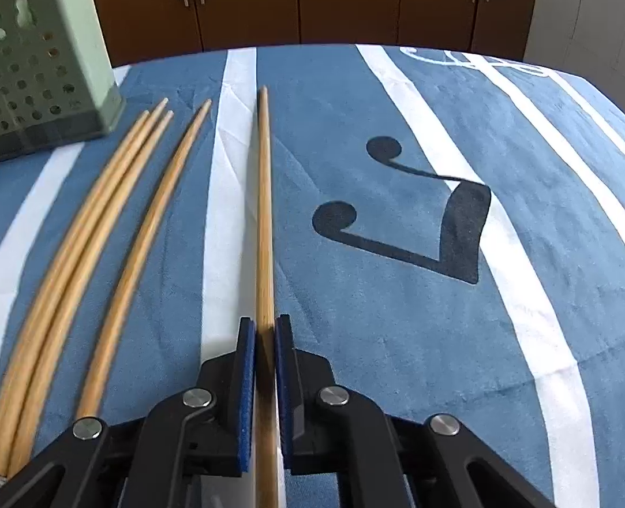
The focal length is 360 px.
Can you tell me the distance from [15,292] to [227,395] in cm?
14.4

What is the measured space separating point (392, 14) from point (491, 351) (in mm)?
1480

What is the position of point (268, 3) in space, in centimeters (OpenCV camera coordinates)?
(-13.6, -92.3, 107.7)

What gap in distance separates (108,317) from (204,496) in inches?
3.27

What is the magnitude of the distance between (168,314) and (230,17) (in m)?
1.330

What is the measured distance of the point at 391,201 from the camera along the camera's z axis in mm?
184

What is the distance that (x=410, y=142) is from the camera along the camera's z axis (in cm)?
22.0

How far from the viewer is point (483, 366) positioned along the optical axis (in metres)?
0.129

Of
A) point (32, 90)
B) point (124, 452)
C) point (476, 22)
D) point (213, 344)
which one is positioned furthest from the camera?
point (476, 22)

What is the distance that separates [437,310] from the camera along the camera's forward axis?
0.145 m

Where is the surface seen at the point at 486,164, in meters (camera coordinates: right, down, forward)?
(0.117, -0.057, 0.211)

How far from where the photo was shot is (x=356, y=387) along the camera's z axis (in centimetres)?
12.5

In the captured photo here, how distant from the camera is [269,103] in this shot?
0.246 meters

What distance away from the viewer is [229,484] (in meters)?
0.101

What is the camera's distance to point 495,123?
0.807 feet

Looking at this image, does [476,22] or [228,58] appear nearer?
[228,58]

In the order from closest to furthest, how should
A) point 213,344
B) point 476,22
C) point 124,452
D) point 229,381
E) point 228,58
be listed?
point 124,452, point 229,381, point 213,344, point 228,58, point 476,22

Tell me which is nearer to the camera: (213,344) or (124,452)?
(124,452)

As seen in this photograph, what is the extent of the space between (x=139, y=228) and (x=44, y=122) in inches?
5.64

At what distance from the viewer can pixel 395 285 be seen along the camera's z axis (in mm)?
152

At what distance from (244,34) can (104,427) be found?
141.5 centimetres

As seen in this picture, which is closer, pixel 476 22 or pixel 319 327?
pixel 319 327

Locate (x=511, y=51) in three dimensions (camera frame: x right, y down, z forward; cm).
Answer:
(103.8, -97.9, 137.4)
